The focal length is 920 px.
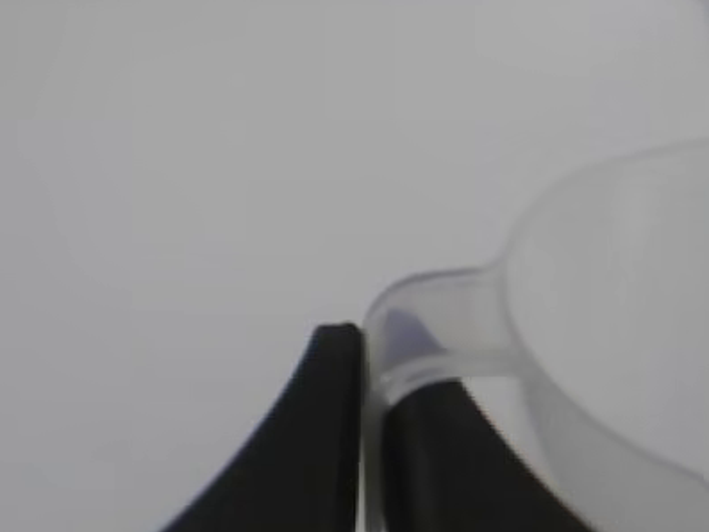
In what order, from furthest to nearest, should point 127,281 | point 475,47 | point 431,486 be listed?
1. point 475,47
2. point 127,281
3. point 431,486

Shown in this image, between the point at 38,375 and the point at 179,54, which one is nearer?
the point at 38,375

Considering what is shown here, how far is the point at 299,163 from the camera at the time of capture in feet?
1.790

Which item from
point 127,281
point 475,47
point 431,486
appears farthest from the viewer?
point 475,47

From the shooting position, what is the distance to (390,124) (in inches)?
21.93

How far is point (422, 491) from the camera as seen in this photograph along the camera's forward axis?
0.279 ft

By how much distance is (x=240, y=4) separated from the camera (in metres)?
0.625

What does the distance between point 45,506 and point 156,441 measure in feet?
0.185

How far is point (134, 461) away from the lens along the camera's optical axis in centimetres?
45.5

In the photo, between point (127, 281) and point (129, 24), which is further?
point (129, 24)

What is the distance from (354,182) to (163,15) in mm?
202

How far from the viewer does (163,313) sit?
0.496 metres

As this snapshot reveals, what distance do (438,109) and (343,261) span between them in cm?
12.2

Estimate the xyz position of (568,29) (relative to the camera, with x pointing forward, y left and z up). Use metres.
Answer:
(0.586, -0.139, 0.153)

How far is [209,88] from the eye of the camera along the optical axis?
585mm

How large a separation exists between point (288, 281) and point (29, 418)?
145 mm

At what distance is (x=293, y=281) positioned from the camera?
0.502 m

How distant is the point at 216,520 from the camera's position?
7.9cm

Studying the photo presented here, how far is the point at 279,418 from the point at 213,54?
1.760ft

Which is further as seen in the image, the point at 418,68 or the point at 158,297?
the point at 418,68

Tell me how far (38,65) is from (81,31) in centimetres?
3.8

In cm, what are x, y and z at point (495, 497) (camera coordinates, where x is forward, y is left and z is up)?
(8.3, -1.2, -2.0)

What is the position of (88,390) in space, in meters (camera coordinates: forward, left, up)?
(0.477, 0.134, -0.062)
